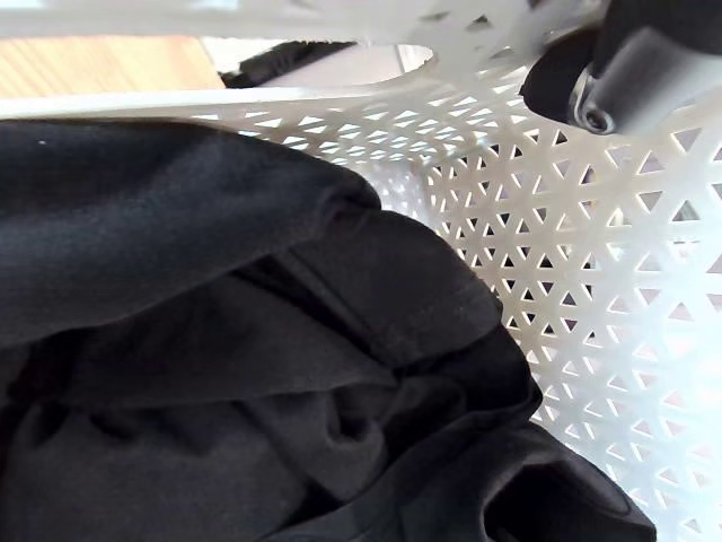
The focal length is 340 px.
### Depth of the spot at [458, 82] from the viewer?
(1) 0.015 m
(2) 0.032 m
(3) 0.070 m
3

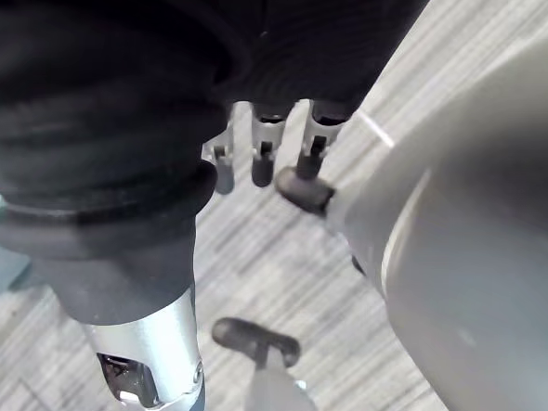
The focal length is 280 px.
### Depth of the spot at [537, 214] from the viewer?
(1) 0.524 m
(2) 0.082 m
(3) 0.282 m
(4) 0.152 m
2

